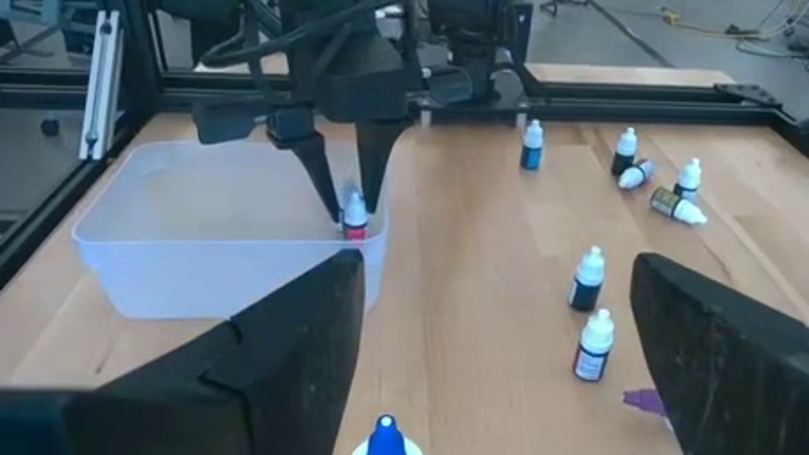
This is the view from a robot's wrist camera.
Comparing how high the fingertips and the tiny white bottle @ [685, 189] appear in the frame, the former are lower.
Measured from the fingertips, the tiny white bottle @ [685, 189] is 43.4 centimeters away.
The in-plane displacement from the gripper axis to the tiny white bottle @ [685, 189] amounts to 19.6 centimeters to the right and 12.0 centimeters down.
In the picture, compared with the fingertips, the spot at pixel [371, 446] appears lower.
